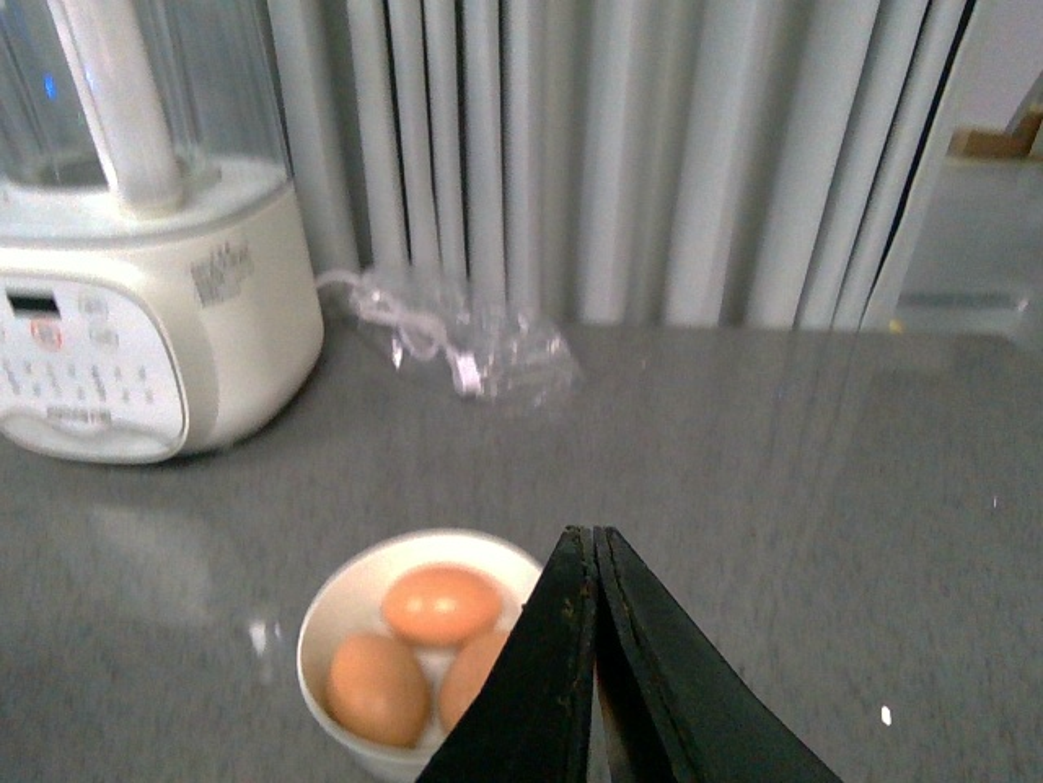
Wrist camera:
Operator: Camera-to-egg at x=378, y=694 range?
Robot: ~10.5 inches
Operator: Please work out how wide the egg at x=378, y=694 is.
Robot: ~1.8 inches
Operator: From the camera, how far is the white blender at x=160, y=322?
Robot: ~14.9 inches
